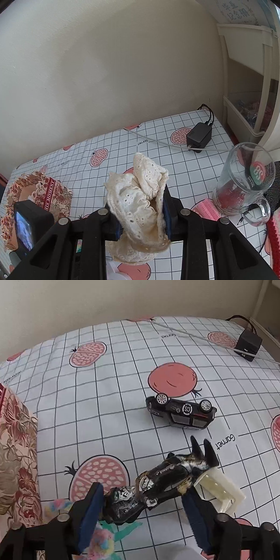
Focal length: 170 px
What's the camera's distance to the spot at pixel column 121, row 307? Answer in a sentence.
The depth is 0.337 m.
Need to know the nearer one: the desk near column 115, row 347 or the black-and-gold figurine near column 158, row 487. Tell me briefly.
the black-and-gold figurine
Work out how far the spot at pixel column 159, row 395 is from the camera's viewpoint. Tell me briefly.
Estimated at 0.159 m.
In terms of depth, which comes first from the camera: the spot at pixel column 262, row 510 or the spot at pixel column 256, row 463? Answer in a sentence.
That's the spot at pixel column 262, row 510.
